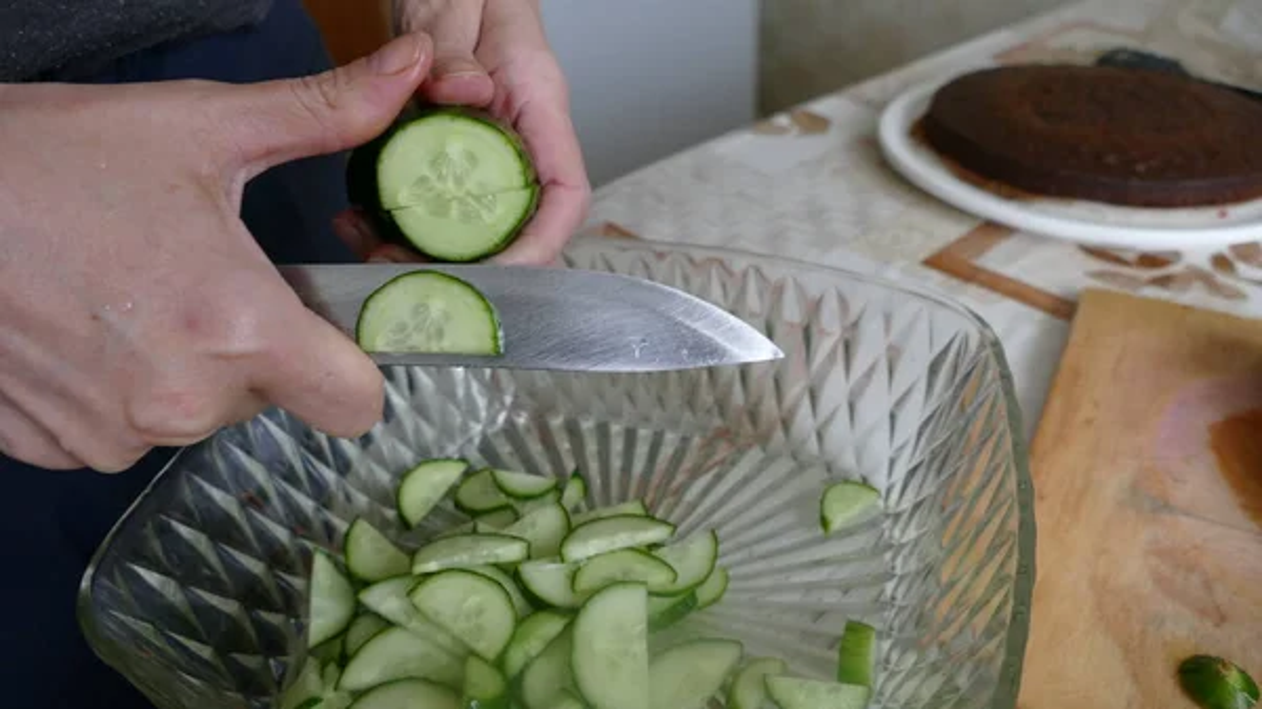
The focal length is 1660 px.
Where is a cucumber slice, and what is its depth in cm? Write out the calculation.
Position in the image: (430, 316)
Opposite edges: (360, 312), (499, 322)
Apparent size = √((499 - 360)² + (322 - 312)²) = 139 px
Physical size ≈ 4.1 cm
Depth = focal length × physical size / apparent size = 1660 × 4.1 / 139 = 49.0 cm
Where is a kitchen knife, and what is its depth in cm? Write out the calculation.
Position in the image: (558, 318)
Opposite edges: (280, 272), (781, 352)
Apparent size = √((781 - 280)² + (352 - 272)²) = 507 px
Physical size ≈ 15.3 cm
Depth = focal length × physical size / apparent size = 1660 × 15.3 / 507 = 50.1 cm
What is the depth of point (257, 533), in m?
0.549
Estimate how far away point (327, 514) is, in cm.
56.7
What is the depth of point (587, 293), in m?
0.498
